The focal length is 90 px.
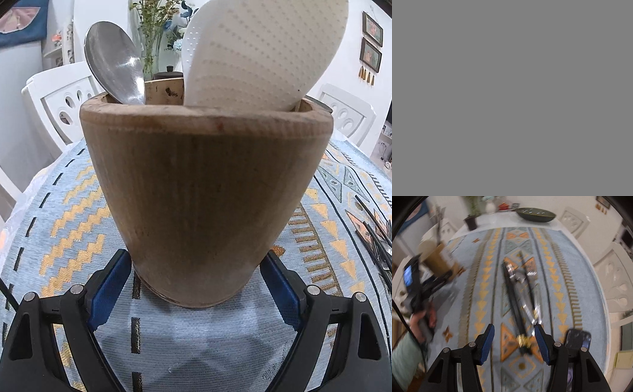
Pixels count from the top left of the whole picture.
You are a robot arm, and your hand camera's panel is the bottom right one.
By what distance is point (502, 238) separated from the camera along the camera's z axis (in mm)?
326

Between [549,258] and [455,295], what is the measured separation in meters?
0.306

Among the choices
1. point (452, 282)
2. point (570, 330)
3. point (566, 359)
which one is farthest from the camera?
point (452, 282)

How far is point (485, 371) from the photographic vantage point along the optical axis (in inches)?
6.22

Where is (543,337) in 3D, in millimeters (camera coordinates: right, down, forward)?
(31, 36, 87)

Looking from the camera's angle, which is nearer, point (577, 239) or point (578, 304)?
point (578, 304)

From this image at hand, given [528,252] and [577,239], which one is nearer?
[528,252]

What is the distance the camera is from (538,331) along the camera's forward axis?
0.329 ft

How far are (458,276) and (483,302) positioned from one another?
13.8 centimetres

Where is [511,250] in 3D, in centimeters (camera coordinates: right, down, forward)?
(-0.4, -17.7, 28.0)

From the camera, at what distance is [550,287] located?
0.221 metres

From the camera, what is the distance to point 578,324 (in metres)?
0.183

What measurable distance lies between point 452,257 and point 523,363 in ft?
1.124

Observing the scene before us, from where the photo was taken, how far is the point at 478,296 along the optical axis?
0.225 m

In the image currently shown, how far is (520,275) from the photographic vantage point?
239 mm

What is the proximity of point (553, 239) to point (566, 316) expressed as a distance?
34.6 cm

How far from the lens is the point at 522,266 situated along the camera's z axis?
25.1cm
